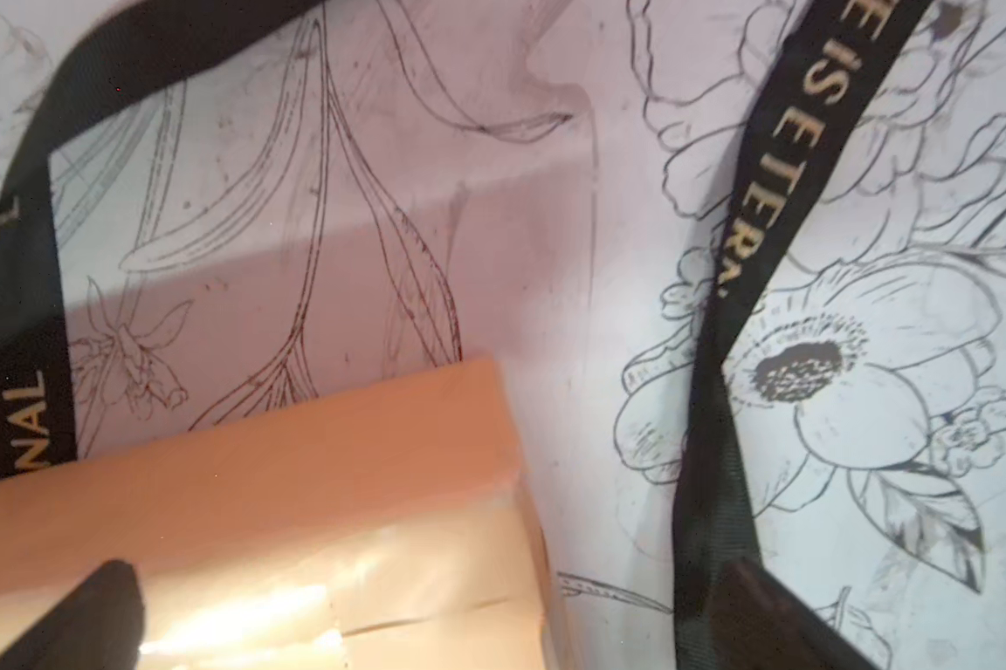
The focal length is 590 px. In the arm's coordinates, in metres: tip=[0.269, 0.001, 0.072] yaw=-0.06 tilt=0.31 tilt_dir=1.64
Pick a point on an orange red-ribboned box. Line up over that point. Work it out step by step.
Orange red-ribboned box: pixel (329, 537)
Going straight down, the gripper lands at: (427, 569)
Gap right in the picture ≈ -0.016 m
Gap up in the picture ≈ 0.005 m
Picture right, in the arm's axes = (cos(yaw), sin(yaw)) = (cos(-0.06), sin(-0.06)) = (0.998, -0.060)
Picture up, in the arm's axes = (-sin(yaw), cos(yaw)) = (0.060, 0.998)
Move = gap right × picture right + gap up × picture up = -0.016 × (0.998, -0.060) + 0.005 × (0.060, 0.998) = (-0.016, 0.006) m
New position = tip + move = (0.269, 0.001) + (-0.016, 0.006) = (0.253, 0.007) m
Distance to move = √((-0.016)² + 0.006²) = 0.017 m
Lined up before the move (within 0.02 m)? 0.017 < 0.02, so yes
